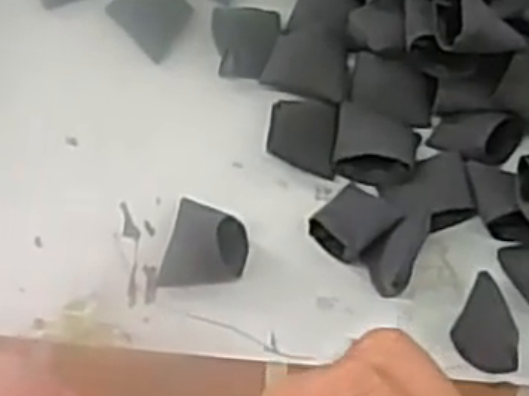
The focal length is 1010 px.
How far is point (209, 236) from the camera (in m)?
0.454
